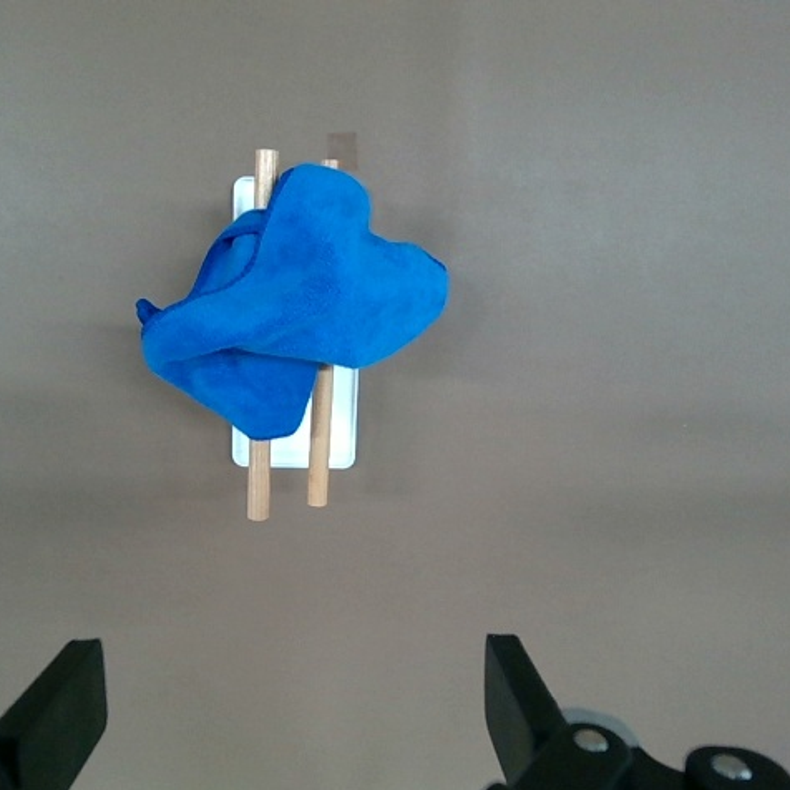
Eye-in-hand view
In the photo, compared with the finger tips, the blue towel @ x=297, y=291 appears higher.
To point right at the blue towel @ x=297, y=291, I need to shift 1 inch to the left and 4 inches up.
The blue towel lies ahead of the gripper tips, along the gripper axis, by 8 inches.
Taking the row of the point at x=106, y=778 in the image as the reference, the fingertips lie above it.
